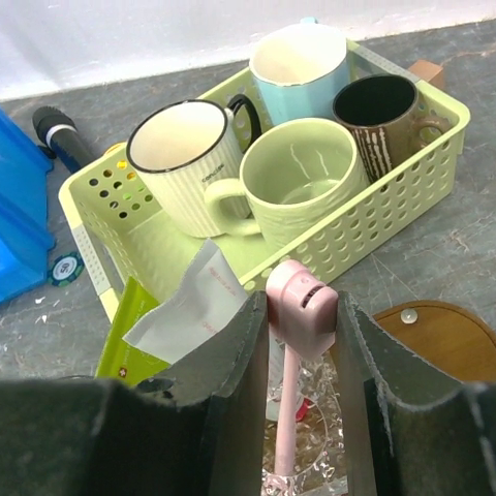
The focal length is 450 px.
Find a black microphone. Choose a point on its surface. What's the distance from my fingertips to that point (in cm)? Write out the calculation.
Where the fingertips would meet: pixel (304, 299), depth: about 15.0 cm
Black microphone: pixel (54, 124), depth: about 53.9 cm
Forward = object depth - fingertip depth = 53.9 - 15.0 = 38.9 cm
Right of the fingertips: about -30.8 cm
Down from the fingertips: about -16.9 cm
Straight-line distance = sqrt(forward^2 + right^2 + down^2) = sqrt(38.9^2 + (-30.8)^2 + (-16.9)^2) = 52.4 cm
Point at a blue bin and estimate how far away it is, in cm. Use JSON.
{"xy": [5, 165], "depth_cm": 46.0}
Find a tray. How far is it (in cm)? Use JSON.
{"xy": [132, 245], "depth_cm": 44.1}
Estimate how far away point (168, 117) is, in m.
0.39
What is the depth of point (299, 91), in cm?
34.8
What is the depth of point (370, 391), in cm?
7.0
